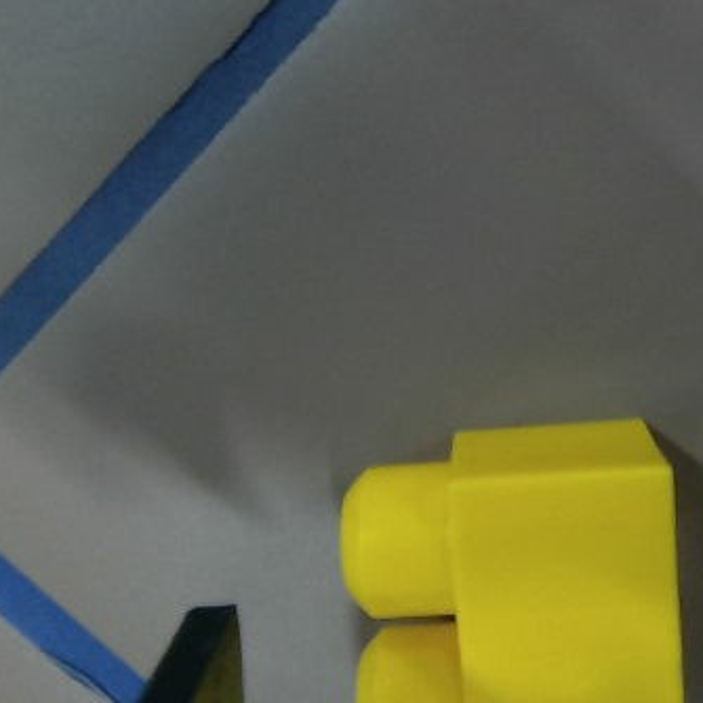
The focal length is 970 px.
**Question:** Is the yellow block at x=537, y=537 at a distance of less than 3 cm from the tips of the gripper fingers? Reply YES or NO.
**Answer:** YES

